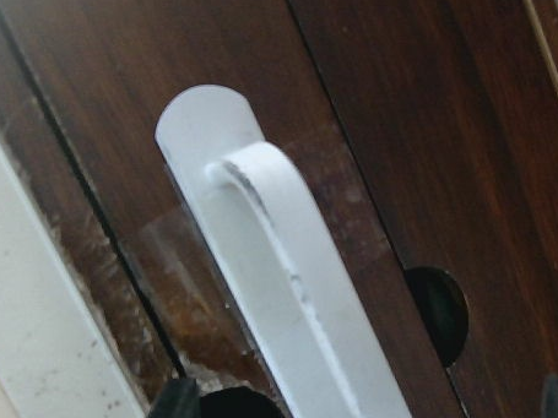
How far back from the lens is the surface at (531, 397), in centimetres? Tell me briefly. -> About 20.9 centimetres from the camera.
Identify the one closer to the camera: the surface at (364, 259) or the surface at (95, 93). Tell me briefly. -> The surface at (95, 93) is closer.
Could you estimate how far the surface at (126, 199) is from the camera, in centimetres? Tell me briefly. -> The depth is 16.3 centimetres.
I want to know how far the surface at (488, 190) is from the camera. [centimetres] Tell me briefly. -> It's about 20.8 centimetres away.
